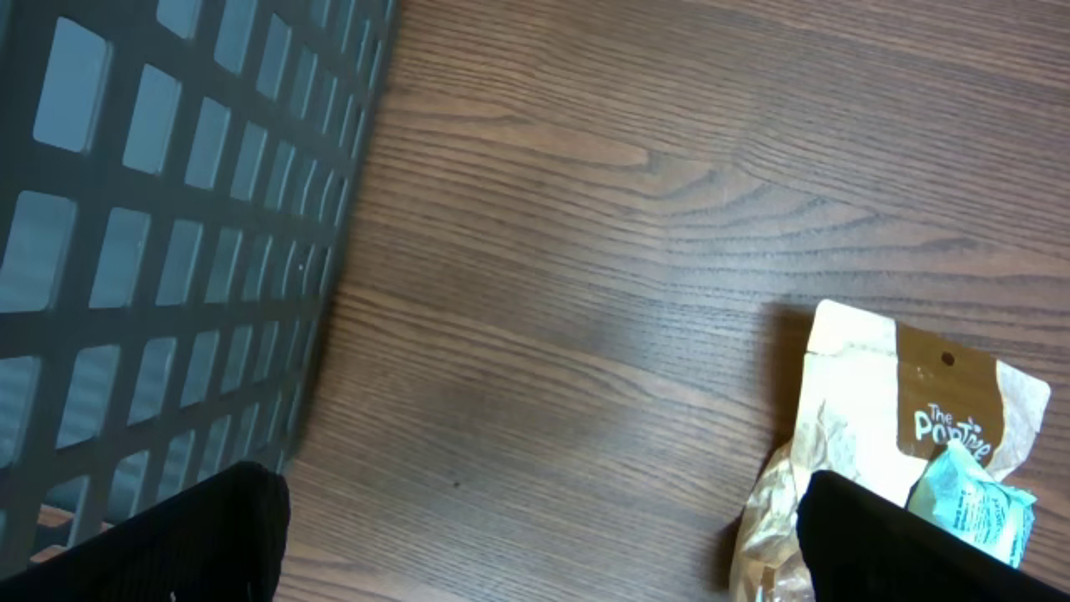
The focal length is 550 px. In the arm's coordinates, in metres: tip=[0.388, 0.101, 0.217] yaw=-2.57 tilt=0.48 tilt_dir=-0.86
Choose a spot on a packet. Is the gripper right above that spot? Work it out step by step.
Packet: at (978, 509)
Where the gripper would land: (560, 367)
Offset right in the picture: about 0.186 m
Offset up in the picture: about -0.052 m
Picture right, in the arm's axes = (cos(yaw), sin(yaw)) = (cos(-2.57), sin(-2.57)) = (-0.841, -0.541)
Picture up, in the arm's axes = (-sin(yaw), cos(yaw)) = (0.541, -0.841)
Move = offset right * picture right + offset up * picture up = 0.186 * (-0.841, -0.541) + (-0.052) * (0.541, -0.841) = (-0.185, -0.057) m
New position = tip + move = (0.388, 0.101) + (-0.185, -0.057) = (0.203, 0.044) m
Length of the move = sqrt((-0.185)^2 + (-0.057)^2) = 0.194 m
Lined up (within 0.02 m)? 0.194 >= 0.02, so no
